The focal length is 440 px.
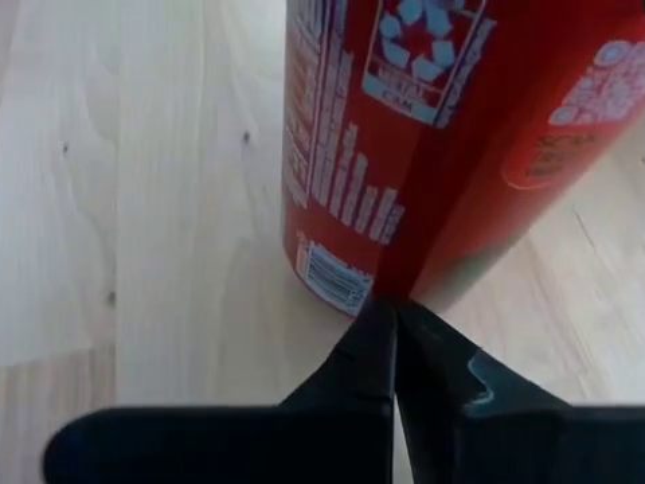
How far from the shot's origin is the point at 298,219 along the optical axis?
0.107 meters

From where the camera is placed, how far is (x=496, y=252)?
0.094 m

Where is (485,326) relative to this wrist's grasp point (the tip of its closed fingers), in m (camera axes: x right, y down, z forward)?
(0.032, 0.008, 0.025)

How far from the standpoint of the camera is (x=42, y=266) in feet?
0.496

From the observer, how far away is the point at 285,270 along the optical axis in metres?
0.146

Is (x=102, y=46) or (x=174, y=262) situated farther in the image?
(x=102, y=46)

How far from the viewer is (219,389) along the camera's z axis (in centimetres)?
12.9

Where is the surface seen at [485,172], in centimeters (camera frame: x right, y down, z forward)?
(2.7, -1.2, 7.1)

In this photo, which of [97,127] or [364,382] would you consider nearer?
[364,382]

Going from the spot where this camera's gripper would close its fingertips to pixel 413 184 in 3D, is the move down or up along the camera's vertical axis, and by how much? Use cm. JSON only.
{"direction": "up", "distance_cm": 2.9}

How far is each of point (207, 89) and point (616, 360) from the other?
181 millimetres

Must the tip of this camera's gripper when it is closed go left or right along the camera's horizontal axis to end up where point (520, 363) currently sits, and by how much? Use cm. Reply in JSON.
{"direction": "right", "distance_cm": 4.1}

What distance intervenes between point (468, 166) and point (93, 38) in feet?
0.660

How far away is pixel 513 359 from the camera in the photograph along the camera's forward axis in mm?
128

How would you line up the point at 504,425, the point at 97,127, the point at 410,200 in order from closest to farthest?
the point at 504,425 < the point at 410,200 < the point at 97,127

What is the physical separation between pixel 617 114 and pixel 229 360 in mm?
115

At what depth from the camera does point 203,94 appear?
18.5cm

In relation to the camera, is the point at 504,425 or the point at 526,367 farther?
the point at 526,367

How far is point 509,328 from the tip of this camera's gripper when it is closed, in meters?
0.047

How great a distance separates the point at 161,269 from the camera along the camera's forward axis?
0.148 meters

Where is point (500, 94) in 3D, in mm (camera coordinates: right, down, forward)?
(25, -21, 59)

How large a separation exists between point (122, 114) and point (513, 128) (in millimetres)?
165

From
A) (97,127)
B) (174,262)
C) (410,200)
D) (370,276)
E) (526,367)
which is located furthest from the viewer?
(97,127)

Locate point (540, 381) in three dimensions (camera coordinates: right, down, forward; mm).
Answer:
(65, 42, 124)

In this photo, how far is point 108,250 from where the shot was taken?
15.3 centimetres

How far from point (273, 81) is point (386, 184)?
0.413 feet
